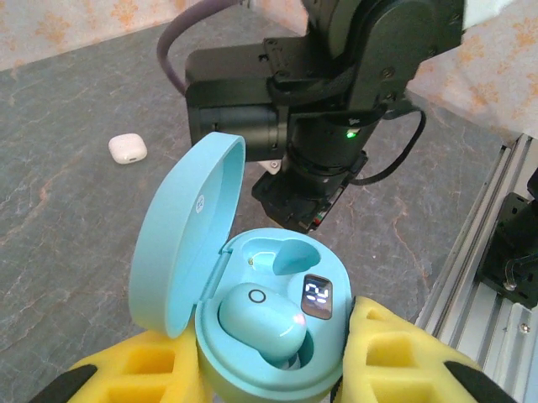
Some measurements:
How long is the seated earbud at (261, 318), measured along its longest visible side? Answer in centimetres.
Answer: 2.0 centimetres.
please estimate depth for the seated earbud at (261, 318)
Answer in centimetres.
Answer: 7.2 centimetres.
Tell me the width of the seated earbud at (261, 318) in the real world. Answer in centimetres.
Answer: 1.3 centimetres.
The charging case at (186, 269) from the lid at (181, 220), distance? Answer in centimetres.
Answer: 2.7 centimetres.
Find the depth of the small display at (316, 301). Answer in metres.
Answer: 0.087 metres.
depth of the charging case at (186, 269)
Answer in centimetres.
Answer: 8.2 centimetres.
